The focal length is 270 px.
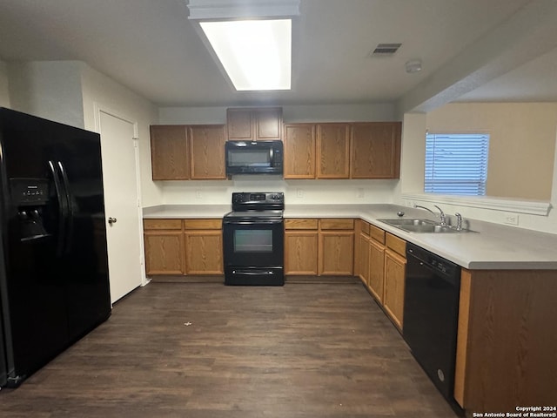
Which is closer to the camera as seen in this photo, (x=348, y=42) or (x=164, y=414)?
(x=164, y=414)

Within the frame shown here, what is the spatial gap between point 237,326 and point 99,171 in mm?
1853

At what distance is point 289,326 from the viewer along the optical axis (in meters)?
2.43

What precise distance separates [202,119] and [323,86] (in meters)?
1.85

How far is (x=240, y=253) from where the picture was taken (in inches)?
134

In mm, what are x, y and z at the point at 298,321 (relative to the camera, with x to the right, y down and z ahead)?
(190, 1049, 2516)

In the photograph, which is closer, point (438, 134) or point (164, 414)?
point (164, 414)

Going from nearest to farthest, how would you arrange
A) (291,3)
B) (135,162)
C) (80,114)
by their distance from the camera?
(291,3) → (80,114) → (135,162)

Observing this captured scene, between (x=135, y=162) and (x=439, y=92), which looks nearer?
(x=439, y=92)

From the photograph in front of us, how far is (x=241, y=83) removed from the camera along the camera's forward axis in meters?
2.65

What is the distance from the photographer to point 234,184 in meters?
4.02

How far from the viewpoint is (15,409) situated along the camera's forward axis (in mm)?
1558

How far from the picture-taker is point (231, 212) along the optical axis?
12.6 feet

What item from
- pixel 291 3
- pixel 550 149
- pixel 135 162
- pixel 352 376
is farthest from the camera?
pixel 550 149

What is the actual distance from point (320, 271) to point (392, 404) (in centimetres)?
192

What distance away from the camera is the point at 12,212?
5.47 feet

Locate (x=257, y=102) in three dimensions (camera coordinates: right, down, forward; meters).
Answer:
(-0.29, -1.45, 3.68)

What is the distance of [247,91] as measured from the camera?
3053 mm

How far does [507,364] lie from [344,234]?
2.11 m

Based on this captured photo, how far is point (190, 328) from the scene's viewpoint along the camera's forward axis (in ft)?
7.94

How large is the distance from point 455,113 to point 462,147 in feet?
1.75

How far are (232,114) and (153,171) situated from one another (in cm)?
135

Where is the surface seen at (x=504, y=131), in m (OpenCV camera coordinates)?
(3.44, -1.17, 4.11)
